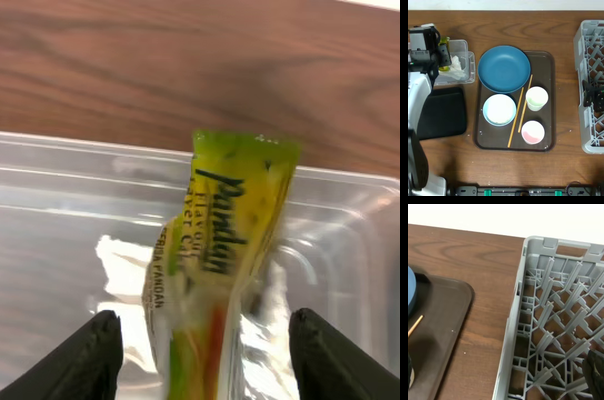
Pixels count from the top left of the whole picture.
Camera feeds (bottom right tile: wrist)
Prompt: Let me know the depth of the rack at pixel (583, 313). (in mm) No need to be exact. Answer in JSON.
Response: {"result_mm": 288}

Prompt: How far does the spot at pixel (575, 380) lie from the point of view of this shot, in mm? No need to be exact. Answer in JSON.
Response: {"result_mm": 302}

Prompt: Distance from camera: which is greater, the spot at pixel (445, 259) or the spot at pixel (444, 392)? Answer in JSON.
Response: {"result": "spot at pixel (445, 259)"}

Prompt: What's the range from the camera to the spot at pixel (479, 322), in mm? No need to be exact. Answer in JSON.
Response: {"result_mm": 367}

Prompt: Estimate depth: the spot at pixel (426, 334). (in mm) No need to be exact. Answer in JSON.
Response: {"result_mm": 341}

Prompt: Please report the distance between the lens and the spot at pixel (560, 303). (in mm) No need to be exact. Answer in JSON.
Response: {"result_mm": 387}

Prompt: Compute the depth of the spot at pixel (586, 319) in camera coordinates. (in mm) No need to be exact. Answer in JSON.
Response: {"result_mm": 375}

